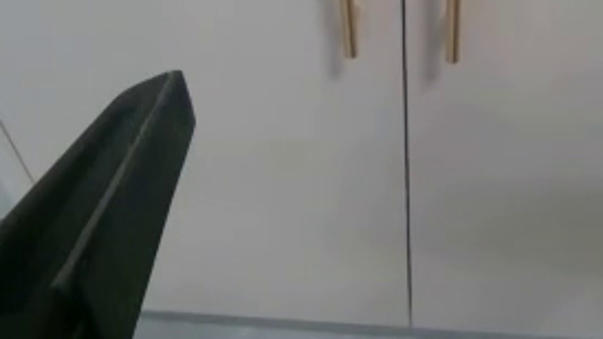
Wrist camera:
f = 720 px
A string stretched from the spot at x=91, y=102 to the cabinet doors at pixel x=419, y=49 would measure 31.5 centimeters.
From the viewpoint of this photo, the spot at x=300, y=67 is 62.3 centimeters away.
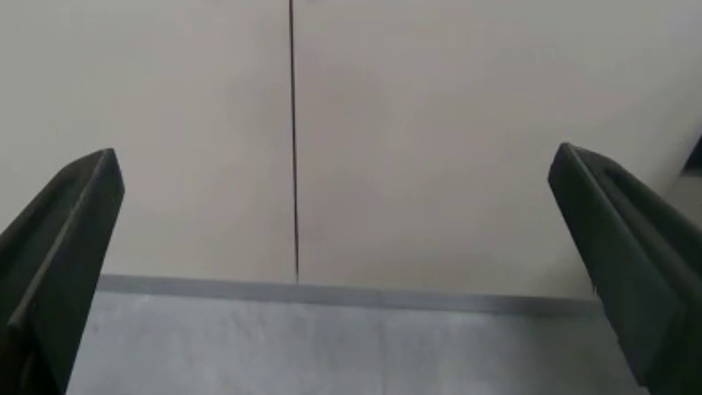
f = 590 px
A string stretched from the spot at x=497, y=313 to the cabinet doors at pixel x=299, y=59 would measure 52.4 centimeters.
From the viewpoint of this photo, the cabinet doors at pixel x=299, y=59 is 54.3 centimeters away.
